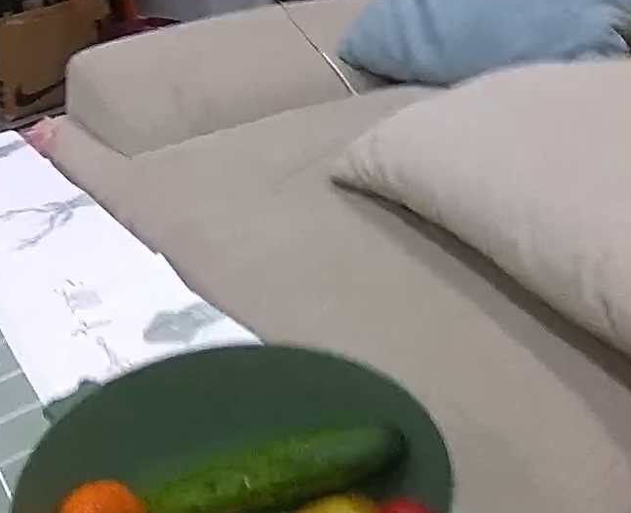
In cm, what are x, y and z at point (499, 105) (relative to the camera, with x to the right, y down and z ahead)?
(16.6, -14.0, 64.5)

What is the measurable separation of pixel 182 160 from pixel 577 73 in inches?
17.72

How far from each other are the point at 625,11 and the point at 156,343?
2.291 feet

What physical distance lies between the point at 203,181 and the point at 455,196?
317mm

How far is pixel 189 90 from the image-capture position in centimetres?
98.8

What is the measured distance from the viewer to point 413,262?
592mm

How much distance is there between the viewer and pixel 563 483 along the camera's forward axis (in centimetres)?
40.0

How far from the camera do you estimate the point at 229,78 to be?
1.01 m

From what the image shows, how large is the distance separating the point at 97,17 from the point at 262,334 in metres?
2.35

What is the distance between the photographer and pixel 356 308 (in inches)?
21.63

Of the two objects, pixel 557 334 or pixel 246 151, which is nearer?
pixel 557 334

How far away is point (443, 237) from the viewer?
24.23 inches

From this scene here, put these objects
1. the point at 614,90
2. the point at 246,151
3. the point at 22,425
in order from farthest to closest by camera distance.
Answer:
the point at 246,151
the point at 614,90
the point at 22,425

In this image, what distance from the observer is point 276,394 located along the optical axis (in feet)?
1.25

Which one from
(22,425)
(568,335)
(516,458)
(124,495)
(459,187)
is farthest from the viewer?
(459,187)

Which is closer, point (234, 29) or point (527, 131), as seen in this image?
point (527, 131)

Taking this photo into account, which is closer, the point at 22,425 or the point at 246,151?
the point at 22,425

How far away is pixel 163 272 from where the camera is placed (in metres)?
0.62

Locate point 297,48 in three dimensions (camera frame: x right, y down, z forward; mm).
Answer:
(-26, -316, 1080)

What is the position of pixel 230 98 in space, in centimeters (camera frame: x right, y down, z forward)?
(-11.6, -22.1, 99.6)

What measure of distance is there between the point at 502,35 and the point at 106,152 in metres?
0.54

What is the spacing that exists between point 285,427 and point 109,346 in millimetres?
204

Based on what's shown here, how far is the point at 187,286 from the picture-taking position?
1.962 feet
